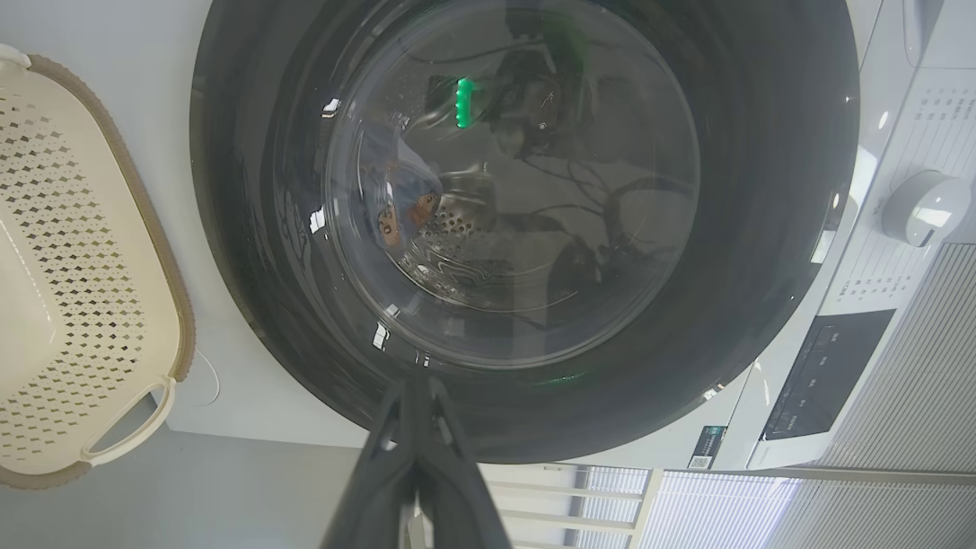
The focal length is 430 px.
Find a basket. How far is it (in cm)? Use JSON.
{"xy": [21, 315], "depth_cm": 40.7}
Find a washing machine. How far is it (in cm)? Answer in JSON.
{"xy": [529, 199], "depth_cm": 34.5}
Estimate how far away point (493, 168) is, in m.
0.34
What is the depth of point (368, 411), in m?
0.41
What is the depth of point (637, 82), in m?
0.29
